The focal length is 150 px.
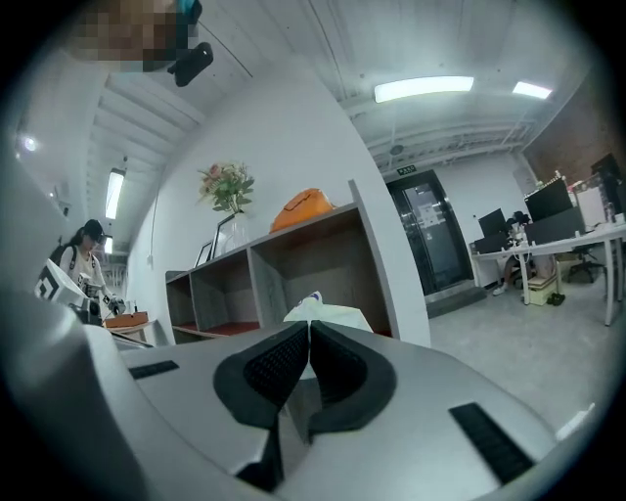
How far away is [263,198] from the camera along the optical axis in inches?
19.93

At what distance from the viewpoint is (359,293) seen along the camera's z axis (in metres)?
0.350

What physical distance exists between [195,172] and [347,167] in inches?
41.15

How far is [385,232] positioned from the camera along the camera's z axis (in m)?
0.345

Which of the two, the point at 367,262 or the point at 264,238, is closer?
the point at 264,238

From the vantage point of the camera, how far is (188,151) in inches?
38.39

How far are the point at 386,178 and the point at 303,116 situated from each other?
9.011 feet

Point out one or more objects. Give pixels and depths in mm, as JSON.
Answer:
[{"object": "pack", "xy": [330, 314], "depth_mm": 113}]

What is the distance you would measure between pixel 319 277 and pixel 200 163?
1.110 metres

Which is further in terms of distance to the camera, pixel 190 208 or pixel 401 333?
pixel 190 208

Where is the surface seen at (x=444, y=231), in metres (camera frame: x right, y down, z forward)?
(2.776, -0.364, 2.514)

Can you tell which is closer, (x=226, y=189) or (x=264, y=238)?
(x=264, y=238)

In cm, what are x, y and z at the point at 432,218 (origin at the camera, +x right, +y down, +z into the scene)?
(255.1, -64.0, 262.4)

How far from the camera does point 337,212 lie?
25.9cm

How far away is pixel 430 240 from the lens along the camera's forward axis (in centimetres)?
262.1

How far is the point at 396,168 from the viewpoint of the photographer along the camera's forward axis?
229.0cm

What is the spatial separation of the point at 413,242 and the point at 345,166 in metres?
3.093

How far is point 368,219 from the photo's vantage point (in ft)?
0.779
